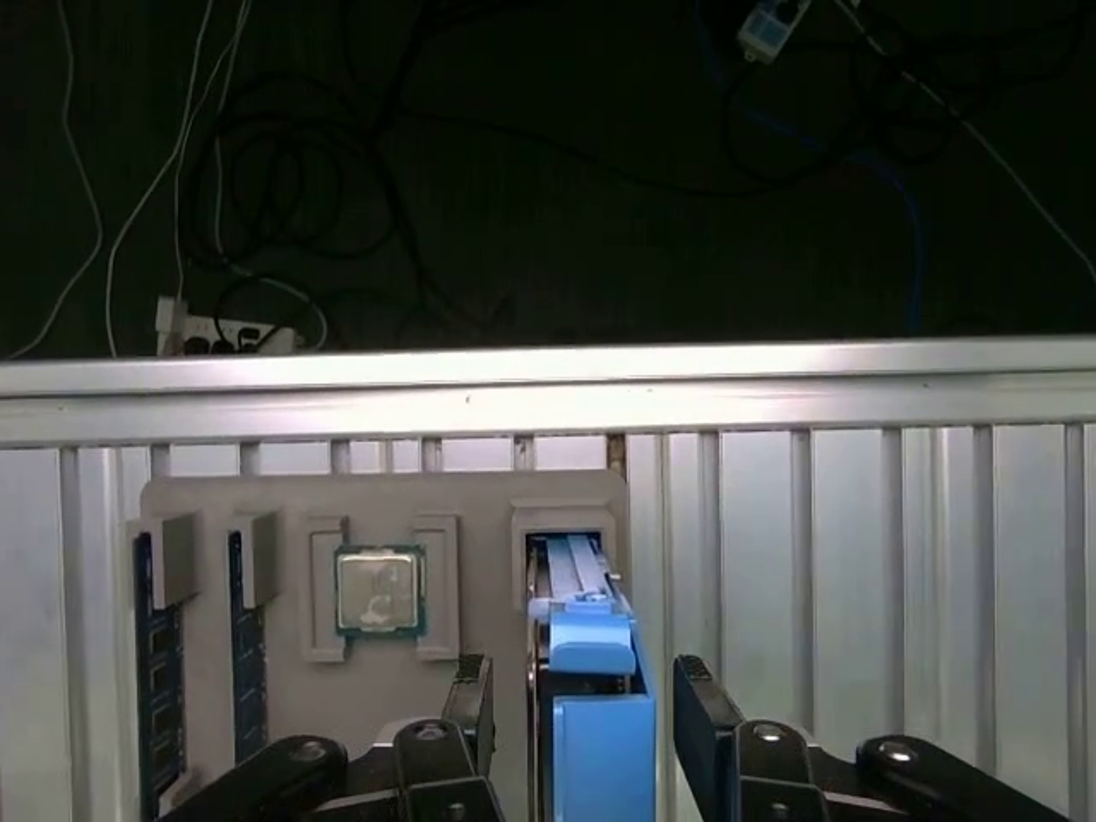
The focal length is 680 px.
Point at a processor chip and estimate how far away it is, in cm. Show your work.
Location: (379, 581)
Opposite edges: (379, 548), (379, 634)
Size in pixels = 634 - 548 = 86 px
True size: about 3.5 cm
Depth = focal length * true size / size in pixels = 680 * 3.5 / 86 = 27.7 cm
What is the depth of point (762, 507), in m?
0.294
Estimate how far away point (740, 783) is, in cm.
9.6
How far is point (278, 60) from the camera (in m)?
1.131
